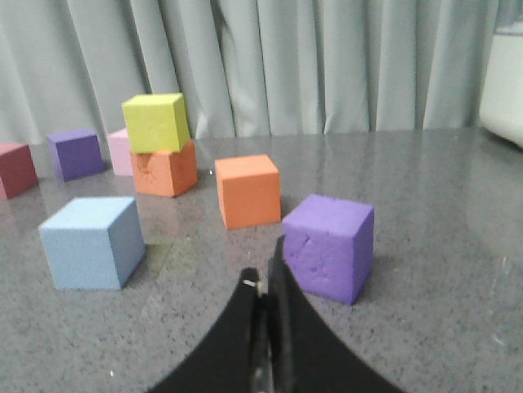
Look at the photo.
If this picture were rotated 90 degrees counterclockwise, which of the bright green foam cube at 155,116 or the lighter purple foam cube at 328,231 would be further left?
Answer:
the bright green foam cube
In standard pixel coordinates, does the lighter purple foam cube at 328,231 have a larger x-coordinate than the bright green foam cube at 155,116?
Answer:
yes
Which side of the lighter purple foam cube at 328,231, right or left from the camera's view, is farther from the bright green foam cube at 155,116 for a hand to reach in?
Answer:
right
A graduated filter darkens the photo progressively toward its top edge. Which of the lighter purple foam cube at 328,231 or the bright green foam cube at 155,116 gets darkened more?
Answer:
the bright green foam cube
